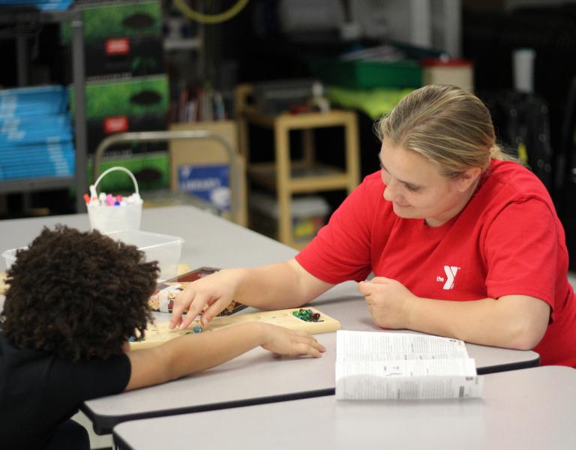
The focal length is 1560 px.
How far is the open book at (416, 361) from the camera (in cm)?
258.4
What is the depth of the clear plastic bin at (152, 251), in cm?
327.4
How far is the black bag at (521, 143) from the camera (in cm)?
550.1
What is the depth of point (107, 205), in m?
3.395
